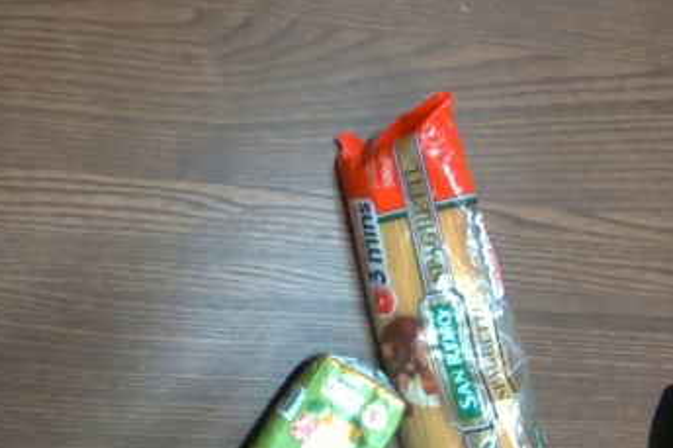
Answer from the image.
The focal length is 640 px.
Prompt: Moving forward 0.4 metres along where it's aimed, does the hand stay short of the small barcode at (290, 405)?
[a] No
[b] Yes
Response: a

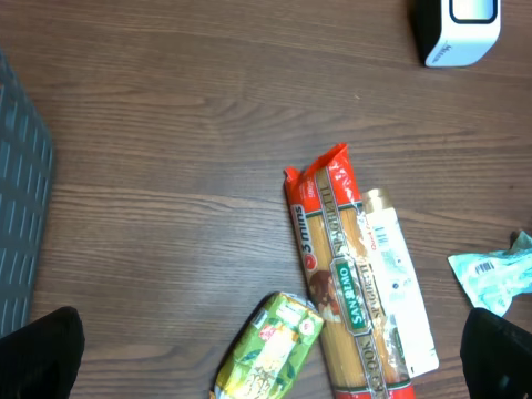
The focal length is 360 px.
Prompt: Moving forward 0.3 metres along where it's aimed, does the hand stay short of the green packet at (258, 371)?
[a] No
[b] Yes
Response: a

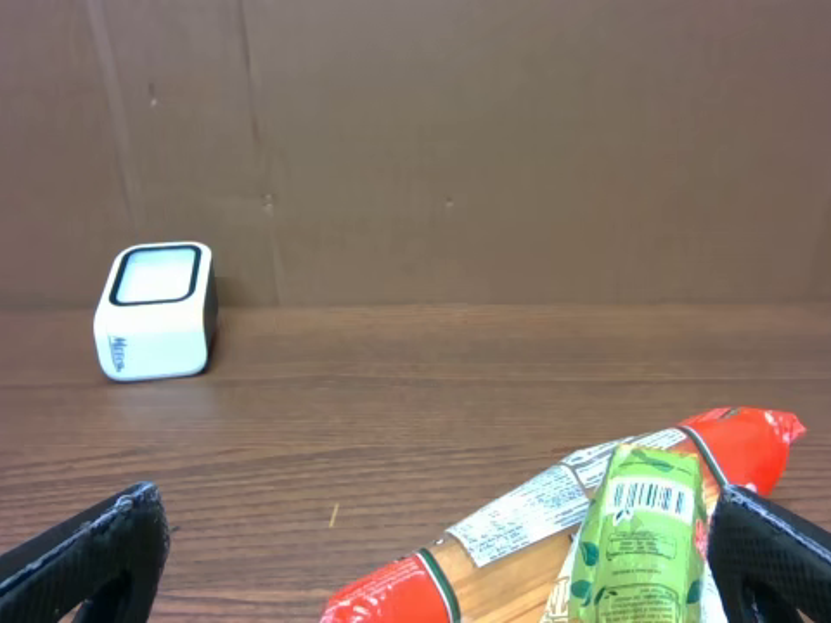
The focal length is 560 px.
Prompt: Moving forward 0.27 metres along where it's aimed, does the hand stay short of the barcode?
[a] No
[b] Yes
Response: a

